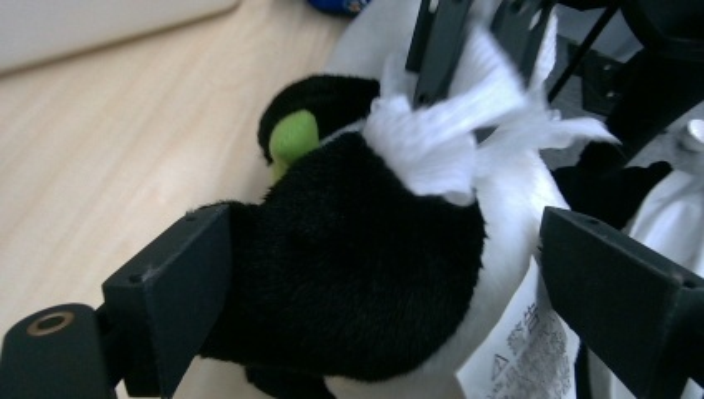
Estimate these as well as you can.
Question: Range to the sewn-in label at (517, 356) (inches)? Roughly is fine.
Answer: Approximately 4 in.

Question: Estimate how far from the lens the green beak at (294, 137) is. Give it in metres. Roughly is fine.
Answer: Approximately 0.11 m.

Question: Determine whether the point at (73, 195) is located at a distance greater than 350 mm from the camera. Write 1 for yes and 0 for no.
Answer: 0

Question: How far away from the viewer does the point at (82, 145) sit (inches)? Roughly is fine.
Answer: Approximately 9 in.

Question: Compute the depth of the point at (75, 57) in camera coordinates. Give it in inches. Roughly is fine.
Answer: Approximately 11 in.

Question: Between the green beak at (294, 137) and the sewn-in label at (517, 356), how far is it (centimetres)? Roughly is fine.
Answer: Approximately 9 cm.

